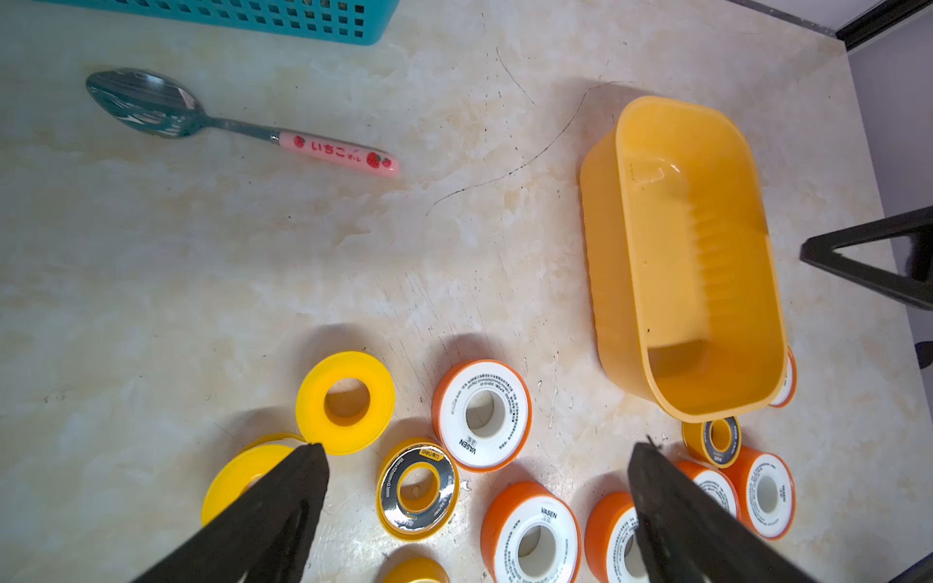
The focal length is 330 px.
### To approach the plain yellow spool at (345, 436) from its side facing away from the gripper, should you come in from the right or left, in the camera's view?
left

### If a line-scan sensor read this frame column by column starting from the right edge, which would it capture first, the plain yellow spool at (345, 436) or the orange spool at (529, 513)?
the orange spool

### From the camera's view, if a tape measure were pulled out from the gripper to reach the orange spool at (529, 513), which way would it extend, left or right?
right

